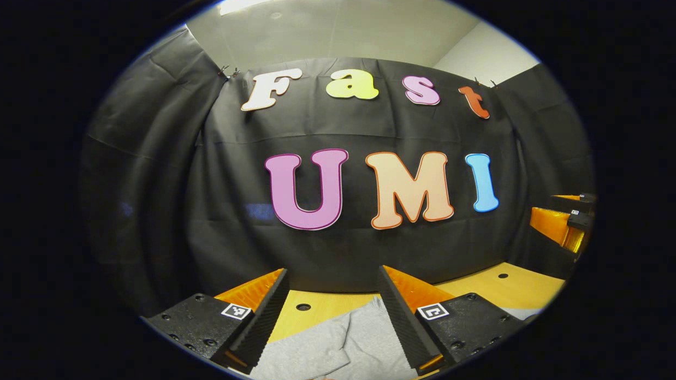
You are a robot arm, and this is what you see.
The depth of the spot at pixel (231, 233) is 0.582 m.
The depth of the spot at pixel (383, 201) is 0.584 m.
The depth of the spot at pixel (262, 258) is 0.592 m.
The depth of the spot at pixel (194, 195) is 0.562 m.
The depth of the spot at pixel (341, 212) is 0.587 m.
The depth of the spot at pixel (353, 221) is 0.584 m.
